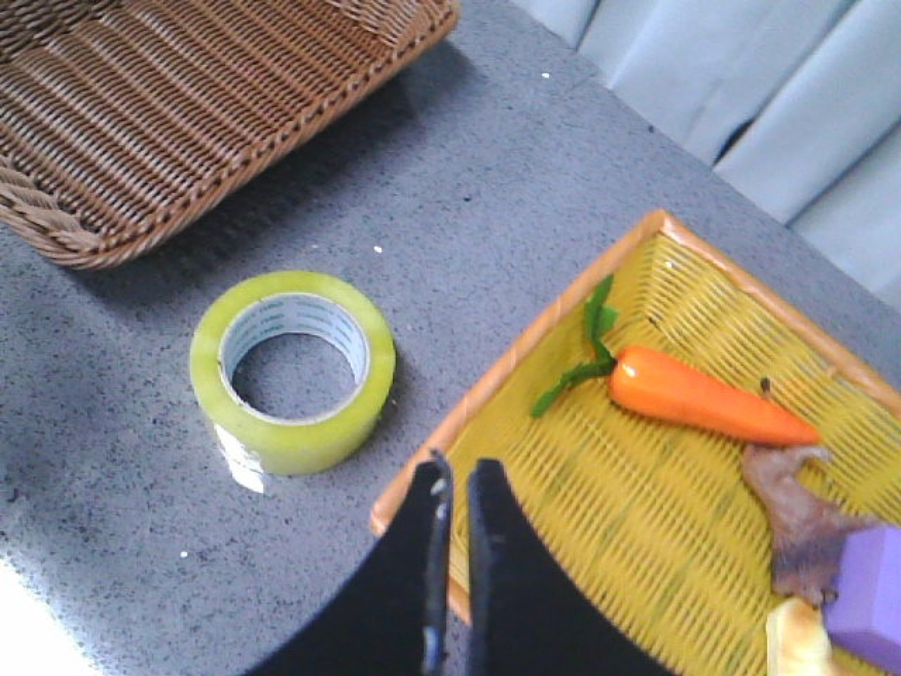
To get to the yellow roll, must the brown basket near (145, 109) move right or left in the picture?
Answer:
Right.
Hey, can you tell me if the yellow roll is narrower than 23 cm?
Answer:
Yes.
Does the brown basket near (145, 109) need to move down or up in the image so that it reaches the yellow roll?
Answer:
Down.
